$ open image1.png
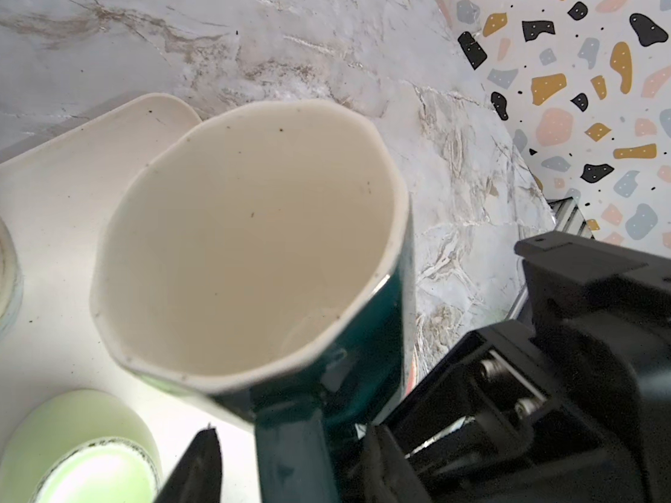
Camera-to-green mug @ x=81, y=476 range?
7.3 inches
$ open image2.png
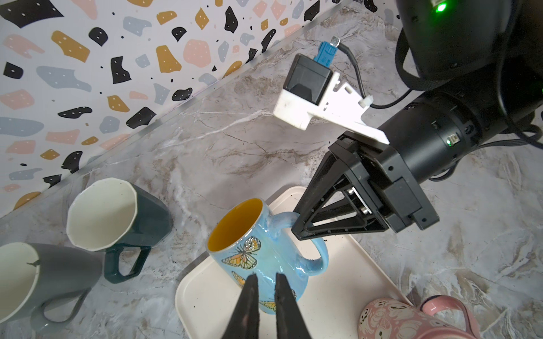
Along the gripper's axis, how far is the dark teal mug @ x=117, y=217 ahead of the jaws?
6.8 inches
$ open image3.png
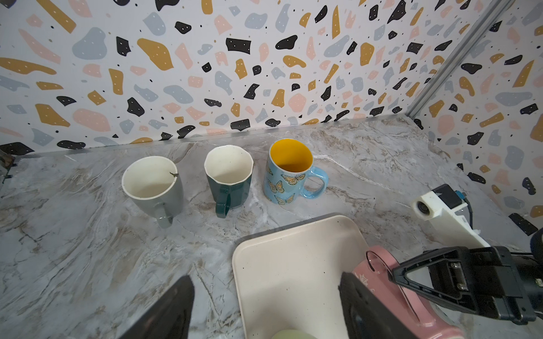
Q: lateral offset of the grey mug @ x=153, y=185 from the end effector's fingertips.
Left: 8.0 inches
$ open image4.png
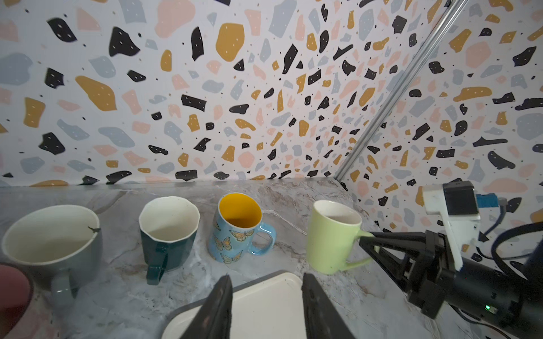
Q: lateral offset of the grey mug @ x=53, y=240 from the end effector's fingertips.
Left: 11.2 inches
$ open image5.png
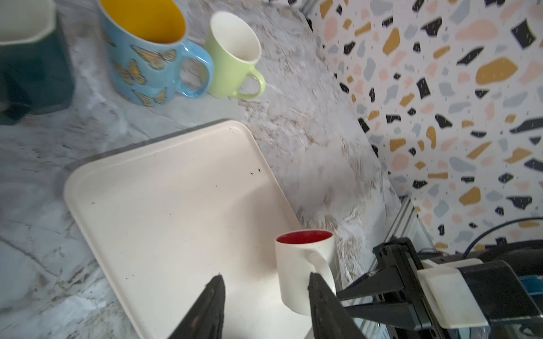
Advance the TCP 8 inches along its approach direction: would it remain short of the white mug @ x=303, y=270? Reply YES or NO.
NO
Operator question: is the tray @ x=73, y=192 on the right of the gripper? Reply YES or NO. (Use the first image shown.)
NO
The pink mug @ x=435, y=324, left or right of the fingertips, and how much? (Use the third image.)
Right: 7.7 inches
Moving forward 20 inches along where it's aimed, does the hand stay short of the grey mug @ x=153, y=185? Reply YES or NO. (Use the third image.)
NO
